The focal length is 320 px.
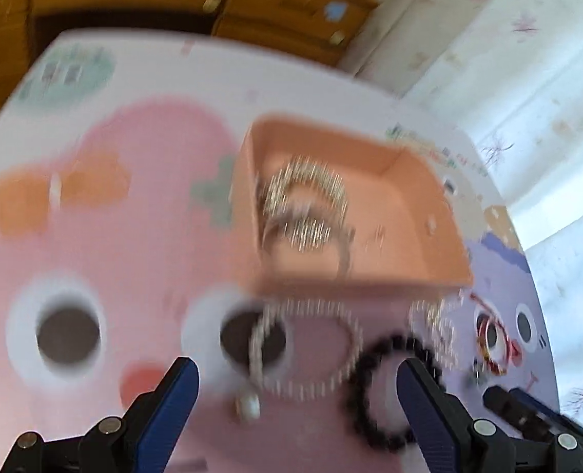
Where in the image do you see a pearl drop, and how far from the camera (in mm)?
(248, 405), 157 mm

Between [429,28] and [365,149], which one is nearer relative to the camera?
[365,149]

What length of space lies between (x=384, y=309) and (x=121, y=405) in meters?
0.191

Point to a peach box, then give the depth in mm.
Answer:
(347, 285), 183 mm

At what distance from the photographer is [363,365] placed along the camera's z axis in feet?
0.624

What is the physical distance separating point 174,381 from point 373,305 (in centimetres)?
17.1

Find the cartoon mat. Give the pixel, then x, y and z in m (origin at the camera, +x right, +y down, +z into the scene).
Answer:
(91, 251), at (-0.122, 0.005, 0.166)

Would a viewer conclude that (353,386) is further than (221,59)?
No

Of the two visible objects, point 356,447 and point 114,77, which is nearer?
point 356,447

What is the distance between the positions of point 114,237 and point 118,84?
0.548ft

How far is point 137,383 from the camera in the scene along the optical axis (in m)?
0.142

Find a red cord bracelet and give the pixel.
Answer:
(496, 349)

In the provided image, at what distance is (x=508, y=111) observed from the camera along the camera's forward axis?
0.430 metres

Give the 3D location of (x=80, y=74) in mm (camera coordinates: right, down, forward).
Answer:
(-205, -170, 231)

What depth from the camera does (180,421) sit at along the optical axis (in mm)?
83

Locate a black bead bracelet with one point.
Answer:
(355, 395)

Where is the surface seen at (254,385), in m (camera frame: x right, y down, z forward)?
(-0.022, 0.085, 0.166)

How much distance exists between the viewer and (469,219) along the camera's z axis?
1.164ft

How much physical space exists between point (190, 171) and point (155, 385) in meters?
0.149

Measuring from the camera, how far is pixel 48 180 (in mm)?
174

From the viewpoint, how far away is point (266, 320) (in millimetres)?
185

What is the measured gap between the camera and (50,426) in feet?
0.354
